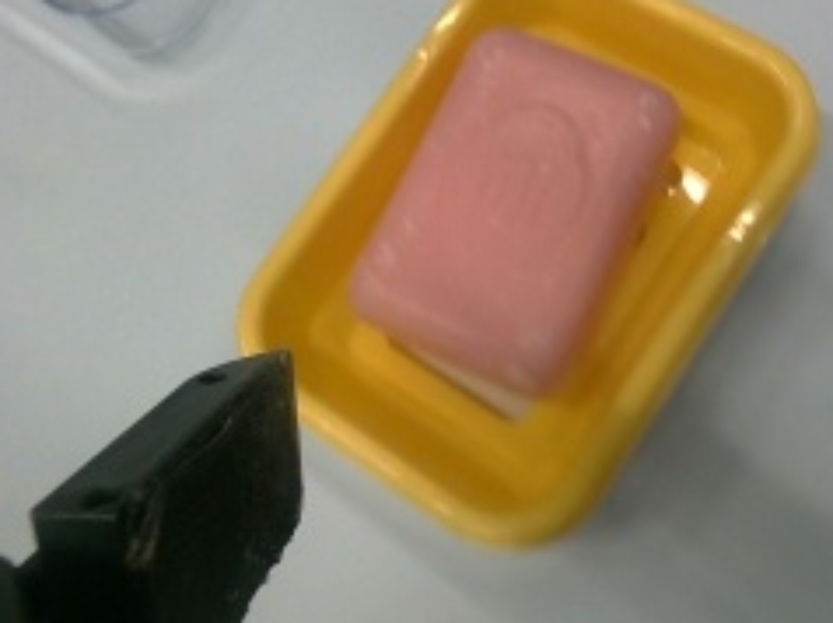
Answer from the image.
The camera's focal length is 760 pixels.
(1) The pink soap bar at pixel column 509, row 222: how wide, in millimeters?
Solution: roughly 51 mm
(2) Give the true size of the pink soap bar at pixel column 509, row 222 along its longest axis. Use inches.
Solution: roughly 3.0 in
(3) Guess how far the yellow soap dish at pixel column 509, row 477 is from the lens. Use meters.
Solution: roughly 0.179 m
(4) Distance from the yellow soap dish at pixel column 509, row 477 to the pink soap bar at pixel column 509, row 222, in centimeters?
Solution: roughly 5.9 cm
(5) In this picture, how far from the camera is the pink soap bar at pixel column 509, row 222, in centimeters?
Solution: roughly 16.5 cm
